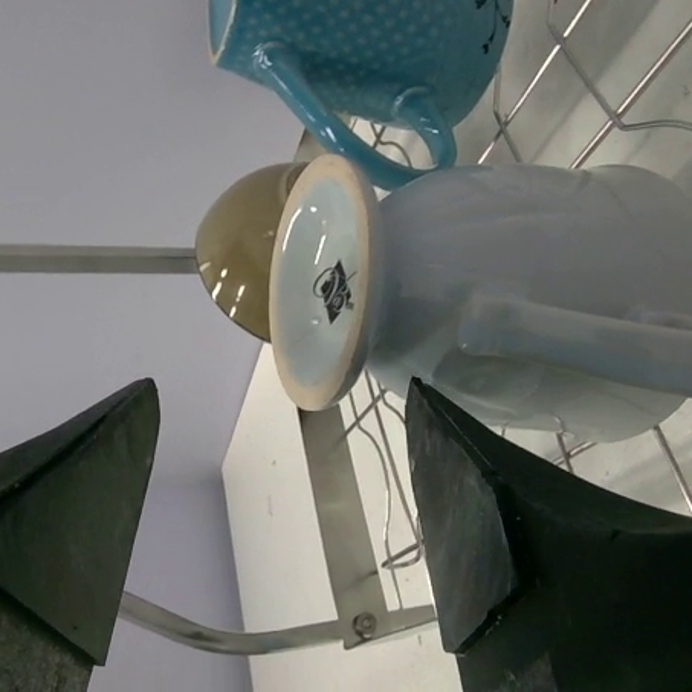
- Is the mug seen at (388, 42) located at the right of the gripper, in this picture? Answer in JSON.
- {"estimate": true}
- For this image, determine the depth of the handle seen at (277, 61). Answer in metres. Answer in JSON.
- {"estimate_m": 0.220}
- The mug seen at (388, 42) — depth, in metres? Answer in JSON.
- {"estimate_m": 0.219}
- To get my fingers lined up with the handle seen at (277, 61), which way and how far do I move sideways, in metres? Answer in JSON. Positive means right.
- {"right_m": -0.004}
